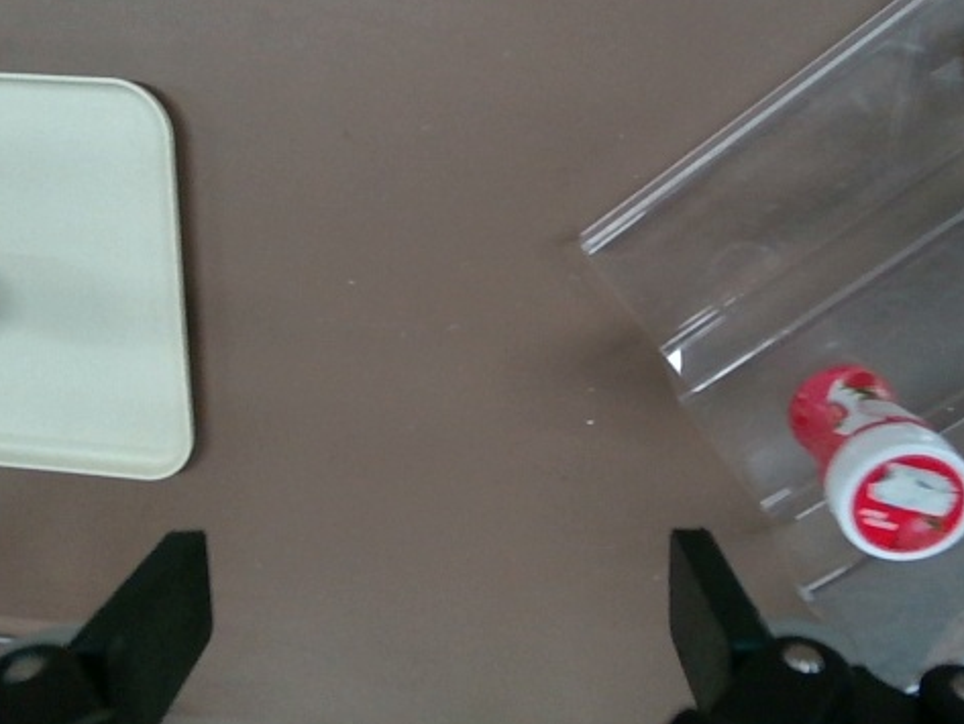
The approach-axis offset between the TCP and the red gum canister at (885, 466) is 5.9 in.
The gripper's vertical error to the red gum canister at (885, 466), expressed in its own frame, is 1.8 in down.
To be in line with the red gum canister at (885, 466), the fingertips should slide 6.5 in right.
